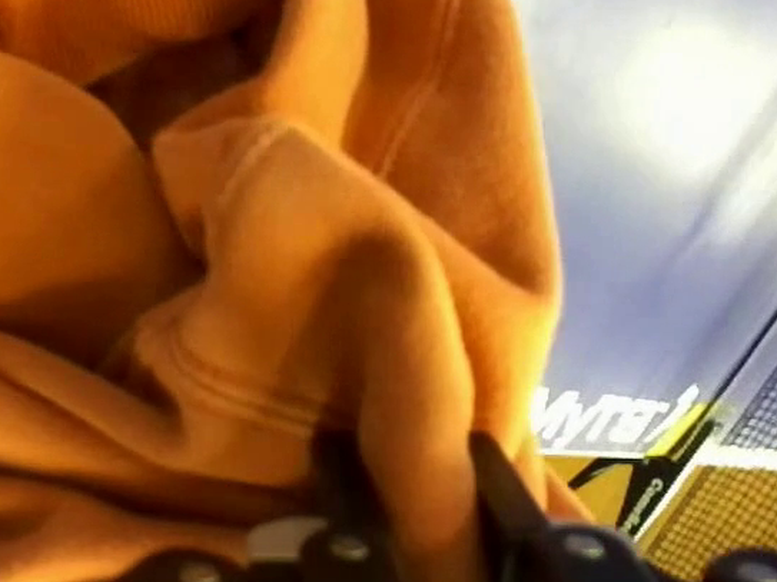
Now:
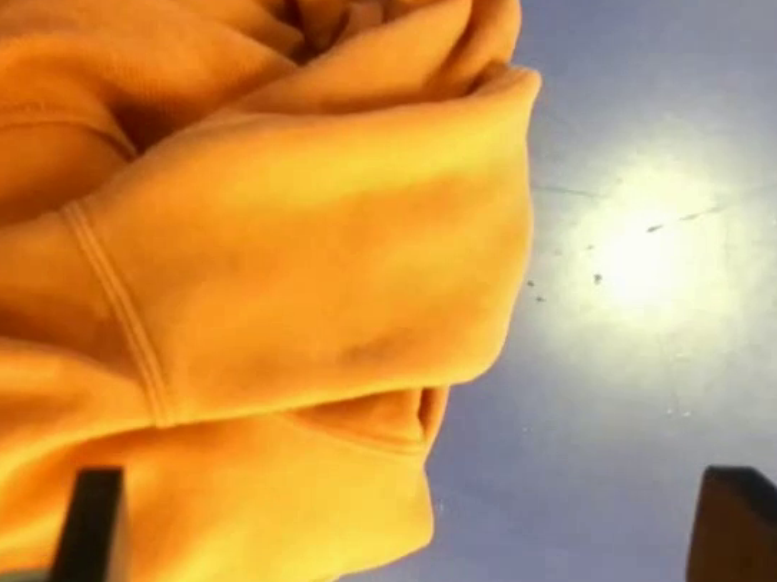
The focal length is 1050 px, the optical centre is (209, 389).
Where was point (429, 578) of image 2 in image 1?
hidden
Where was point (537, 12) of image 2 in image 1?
out of view
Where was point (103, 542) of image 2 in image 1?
on the gripper
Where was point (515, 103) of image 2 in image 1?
out of view
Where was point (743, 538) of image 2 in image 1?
on the gripper
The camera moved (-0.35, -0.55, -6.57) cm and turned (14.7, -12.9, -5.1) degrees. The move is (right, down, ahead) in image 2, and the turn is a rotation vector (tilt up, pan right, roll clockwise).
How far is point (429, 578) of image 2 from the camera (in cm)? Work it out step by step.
Match in image 1: hidden, so can't triangulate
Depth ~ 55.9 cm
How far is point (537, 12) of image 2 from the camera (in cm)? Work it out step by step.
Match in image 1: out of view, so can't triangulate
Depth ~ 44.3 cm
